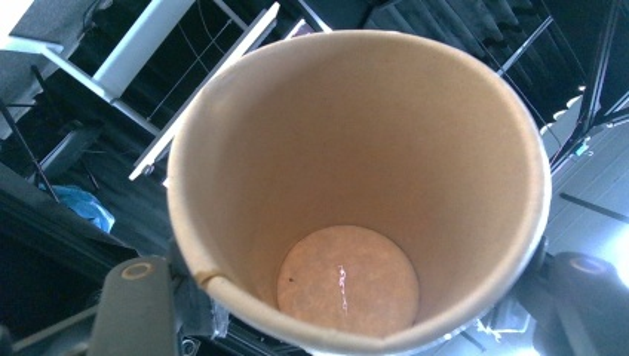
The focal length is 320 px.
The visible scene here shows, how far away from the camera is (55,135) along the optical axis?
1.471 meters

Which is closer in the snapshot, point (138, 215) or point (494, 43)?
point (494, 43)

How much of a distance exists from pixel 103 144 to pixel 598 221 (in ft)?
13.408

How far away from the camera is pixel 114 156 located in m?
1.937

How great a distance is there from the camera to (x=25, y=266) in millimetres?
1060

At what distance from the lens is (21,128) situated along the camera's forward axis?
166.1cm

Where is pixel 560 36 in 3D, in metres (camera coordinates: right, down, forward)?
(1.491, -0.858, 1.940)

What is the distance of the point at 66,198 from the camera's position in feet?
5.022

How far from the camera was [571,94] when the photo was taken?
6.941 feet

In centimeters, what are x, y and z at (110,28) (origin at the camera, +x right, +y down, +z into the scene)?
(-114.6, -83.8, 180.1)

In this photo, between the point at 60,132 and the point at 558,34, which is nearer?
the point at 60,132

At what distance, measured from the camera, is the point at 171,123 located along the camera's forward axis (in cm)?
146.2

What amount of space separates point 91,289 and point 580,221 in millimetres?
3797

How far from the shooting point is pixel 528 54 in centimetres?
197.9

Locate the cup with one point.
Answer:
[356,171]

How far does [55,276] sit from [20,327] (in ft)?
0.684

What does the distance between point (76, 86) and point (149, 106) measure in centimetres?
36.5

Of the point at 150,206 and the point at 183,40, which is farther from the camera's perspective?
the point at 150,206
